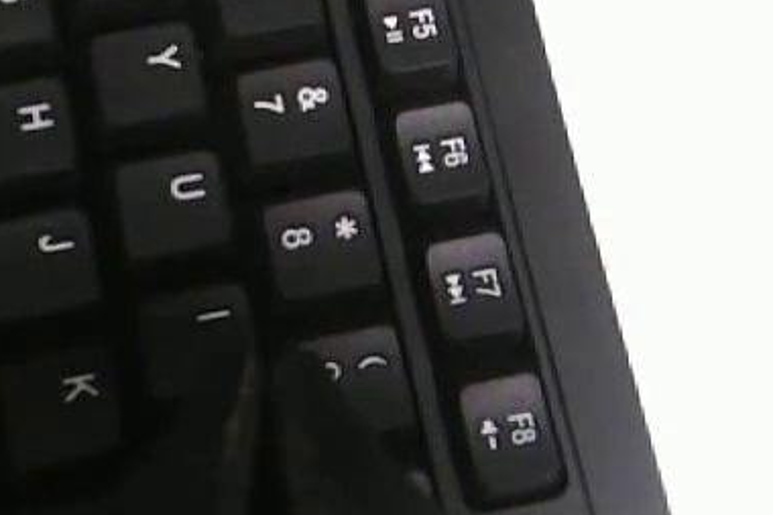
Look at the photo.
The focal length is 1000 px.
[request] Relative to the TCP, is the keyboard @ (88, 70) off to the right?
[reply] no
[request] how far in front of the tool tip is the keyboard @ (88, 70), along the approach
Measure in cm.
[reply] 3.8 centimetres
